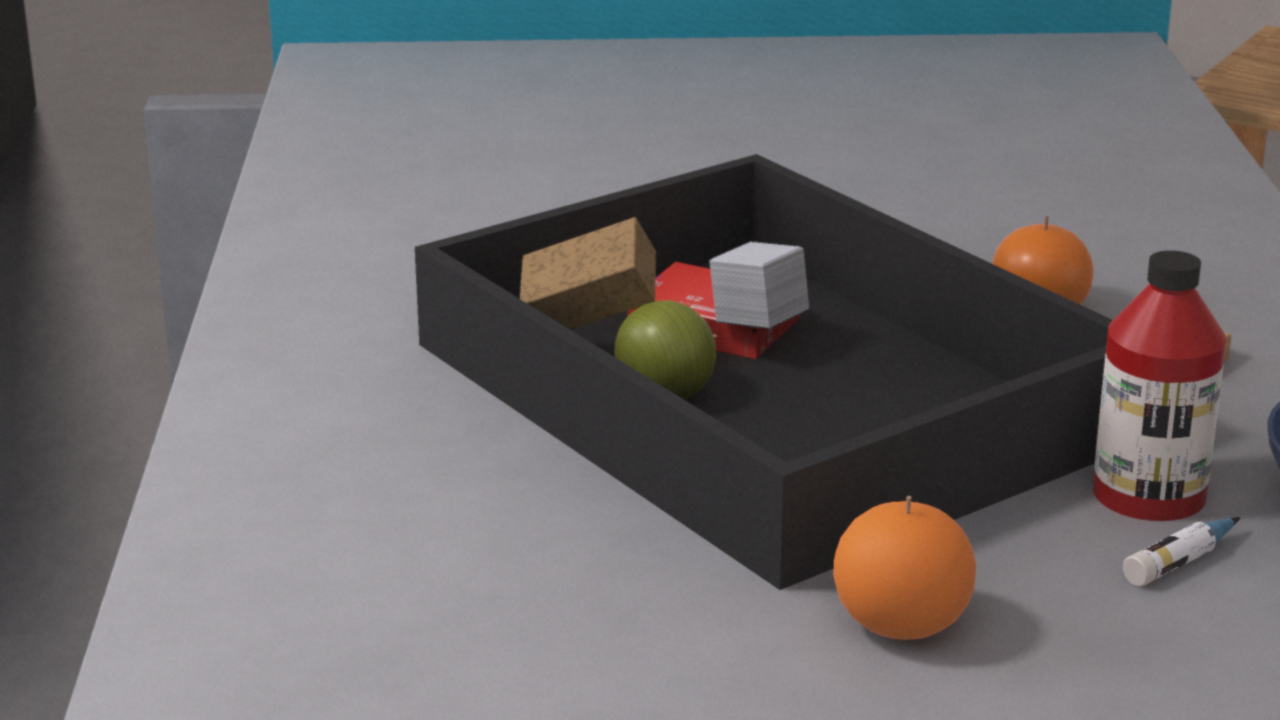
the marker at x=1175, y=551 vs the block at x=759, y=285 closest - the marker
the spot at pixel x=192, y=14 vs the spot at pixel x=1231, y=374 closest - the spot at pixel x=1231, y=374
the spot at pixel x=946, y=601 vs the spot at pixel x=557, y=248 closest - the spot at pixel x=946, y=601
the spot at pixel x=826, y=592 vs the spot at pixel x=607, y=322 closest - the spot at pixel x=826, y=592
the box at x=591, y=275 distance from lens - 150 cm
